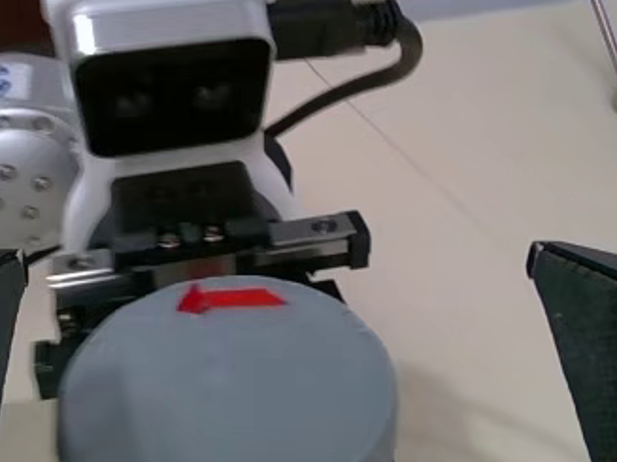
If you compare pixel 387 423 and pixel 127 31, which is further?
pixel 127 31

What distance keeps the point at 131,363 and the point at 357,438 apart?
36 mm

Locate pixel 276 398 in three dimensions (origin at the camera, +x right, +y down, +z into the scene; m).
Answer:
(-0.005, 0.024, 0.106)

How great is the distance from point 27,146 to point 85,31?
3.63 inches

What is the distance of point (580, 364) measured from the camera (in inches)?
3.80

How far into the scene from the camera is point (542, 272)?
0.346 ft

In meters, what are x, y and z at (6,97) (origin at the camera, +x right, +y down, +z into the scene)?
(-0.092, -0.041, 0.216)

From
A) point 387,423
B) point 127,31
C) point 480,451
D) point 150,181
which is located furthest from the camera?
point 480,451

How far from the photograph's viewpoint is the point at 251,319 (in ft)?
0.39

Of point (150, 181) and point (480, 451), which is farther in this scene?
point (480, 451)

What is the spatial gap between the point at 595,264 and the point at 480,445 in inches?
11.71

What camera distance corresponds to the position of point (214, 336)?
0.12 metres

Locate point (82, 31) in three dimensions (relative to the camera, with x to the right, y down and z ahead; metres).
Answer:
(-0.042, -0.037, 0.132)

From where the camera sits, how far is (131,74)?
14.1cm

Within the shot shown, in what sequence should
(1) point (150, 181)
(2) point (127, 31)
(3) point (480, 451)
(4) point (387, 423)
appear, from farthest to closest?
(3) point (480, 451) > (1) point (150, 181) > (2) point (127, 31) > (4) point (387, 423)

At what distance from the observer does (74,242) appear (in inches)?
7.46

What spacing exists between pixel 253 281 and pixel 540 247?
46mm

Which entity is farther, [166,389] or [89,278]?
[89,278]

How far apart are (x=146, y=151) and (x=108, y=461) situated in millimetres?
89

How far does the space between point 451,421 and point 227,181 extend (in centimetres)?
24.3

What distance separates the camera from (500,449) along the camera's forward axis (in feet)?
1.21

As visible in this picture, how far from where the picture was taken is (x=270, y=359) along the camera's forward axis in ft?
0.37

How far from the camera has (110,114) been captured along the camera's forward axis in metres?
0.15
